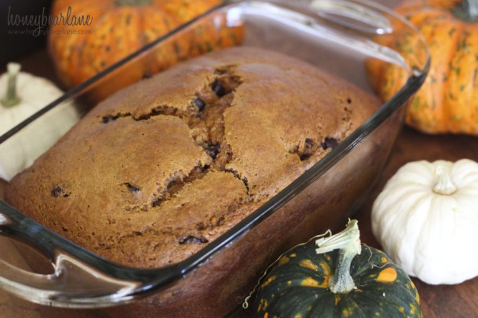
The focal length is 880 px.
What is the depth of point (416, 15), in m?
0.591
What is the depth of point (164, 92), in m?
0.494
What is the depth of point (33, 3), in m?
0.641
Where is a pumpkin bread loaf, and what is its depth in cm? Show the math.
Position in the image: (189, 153)
Edge pixels: (30, 215), (357, 88)
Size in pixels = √((357 − 30)² + (215 − 88)²) = 351 px
Real size ≈ 18.5 cm
Distance = focal length × real size ÷ size in pixels = 880 × 18.5 ÷ 351 = 46.4 cm
